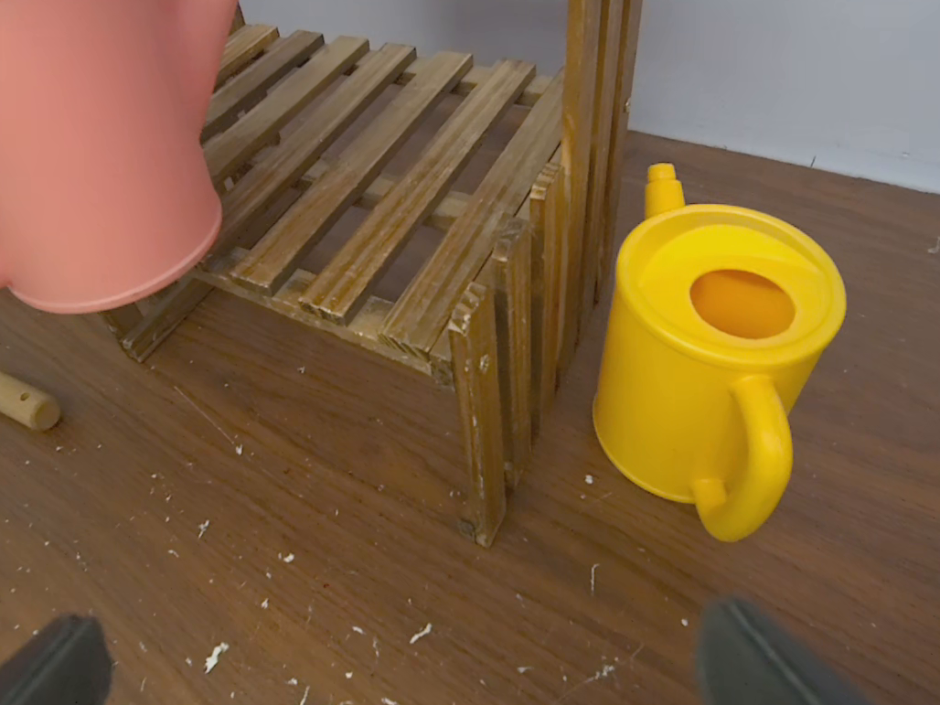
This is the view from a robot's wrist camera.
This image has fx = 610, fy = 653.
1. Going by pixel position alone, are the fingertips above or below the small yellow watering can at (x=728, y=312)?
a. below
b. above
a
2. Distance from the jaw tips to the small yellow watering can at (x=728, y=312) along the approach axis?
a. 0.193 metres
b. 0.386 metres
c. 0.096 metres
a
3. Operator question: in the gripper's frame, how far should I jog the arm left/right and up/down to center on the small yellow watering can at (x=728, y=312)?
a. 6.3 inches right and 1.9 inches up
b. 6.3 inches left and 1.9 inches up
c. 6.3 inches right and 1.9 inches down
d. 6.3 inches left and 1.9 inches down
c
